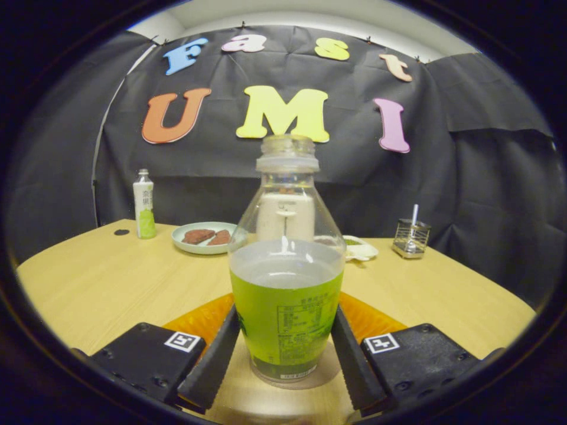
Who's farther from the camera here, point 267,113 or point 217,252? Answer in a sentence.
Given point 267,113 and point 217,252, the farther one from the lens is point 267,113.
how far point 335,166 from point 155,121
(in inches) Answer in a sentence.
The estimated distance from point 155,121 to point 335,166 is 30.2 inches.
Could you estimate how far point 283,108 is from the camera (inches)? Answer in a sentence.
The z-distance from the camera to point 283,108 is 24.4 inches.
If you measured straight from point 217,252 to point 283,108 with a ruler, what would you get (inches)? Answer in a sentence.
The real-world distance between point 217,252 and point 283,108 is approximately 24.3 inches.
